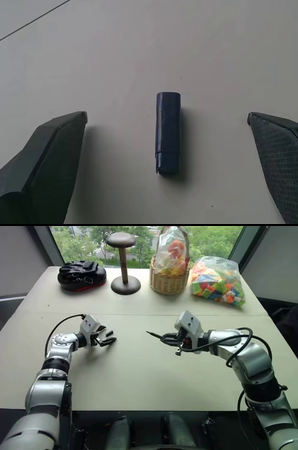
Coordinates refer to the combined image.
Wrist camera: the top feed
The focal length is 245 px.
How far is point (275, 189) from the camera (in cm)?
8.1
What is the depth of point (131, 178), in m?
0.093
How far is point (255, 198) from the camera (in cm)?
8.6
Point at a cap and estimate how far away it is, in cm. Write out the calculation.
Location: (168, 132)
Edge pixels: (167, 175), (168, 92)
Size in the image = √((168 - 167)² + (175 - 92)²) = 83 px
True size ≈ 3.4 cm
Depth = focal length · true size / size in the image = 245 · 3.4 / 83 = 10.0 cm
